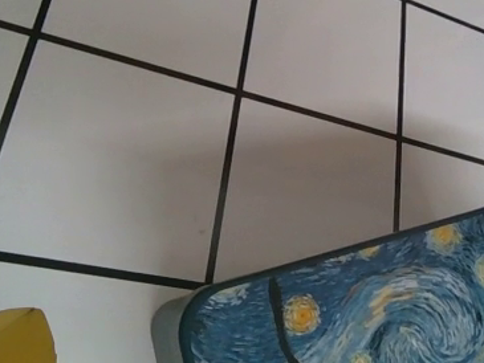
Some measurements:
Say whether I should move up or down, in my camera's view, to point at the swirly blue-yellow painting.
Camera frame says down.
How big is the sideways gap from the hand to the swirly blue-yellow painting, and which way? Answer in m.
Roughly 0.040 m right for the swirly blue-yellow painting.
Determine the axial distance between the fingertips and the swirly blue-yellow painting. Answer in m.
About 0.068 m, forward only.
